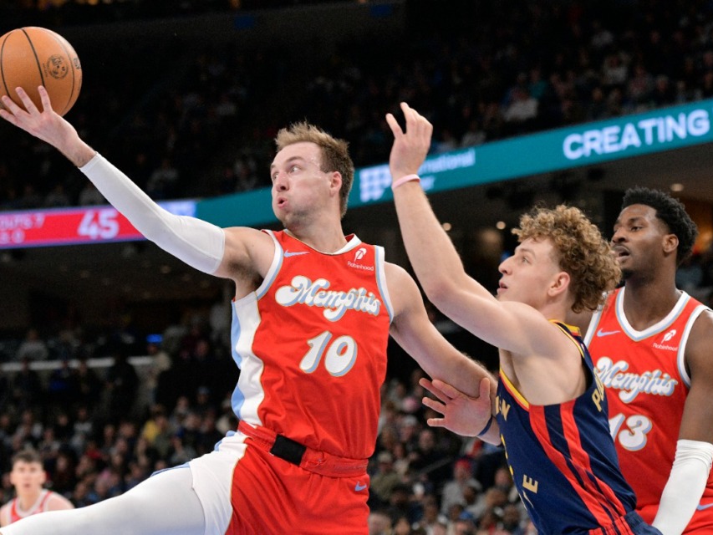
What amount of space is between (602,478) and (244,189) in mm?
16034

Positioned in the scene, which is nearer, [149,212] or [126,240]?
[149,212]

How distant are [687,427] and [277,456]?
1.68 meters

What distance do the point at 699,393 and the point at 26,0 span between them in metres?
26.5

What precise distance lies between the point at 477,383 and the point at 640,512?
0.88 meters

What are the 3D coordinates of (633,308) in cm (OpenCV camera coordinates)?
(128, 19, 451)

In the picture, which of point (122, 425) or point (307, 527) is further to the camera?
point (122, 425)

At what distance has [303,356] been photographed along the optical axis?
4.07 meters

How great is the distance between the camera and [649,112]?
546 inches

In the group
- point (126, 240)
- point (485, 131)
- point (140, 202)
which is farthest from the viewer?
point (126, 240)

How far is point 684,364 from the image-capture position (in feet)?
13.8

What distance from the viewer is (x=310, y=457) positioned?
402 cm

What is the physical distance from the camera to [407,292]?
176 inches

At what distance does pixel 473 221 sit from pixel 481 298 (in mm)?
16859

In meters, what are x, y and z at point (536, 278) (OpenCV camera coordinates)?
(0.68, 0.04, 3.71)

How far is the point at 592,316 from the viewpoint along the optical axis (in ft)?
15.2

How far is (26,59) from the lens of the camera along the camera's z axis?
423 centimetres

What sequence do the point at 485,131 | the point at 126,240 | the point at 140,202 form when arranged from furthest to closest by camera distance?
1. the point at 126,240
2. the point at 485,131
3. the point at 140,202

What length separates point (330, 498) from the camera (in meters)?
4.04

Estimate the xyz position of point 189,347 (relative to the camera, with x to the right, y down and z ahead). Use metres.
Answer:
(-3.22, 1.54, 18.89)

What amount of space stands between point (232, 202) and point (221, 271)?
1465 centimetres

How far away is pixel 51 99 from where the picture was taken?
429 centimetres
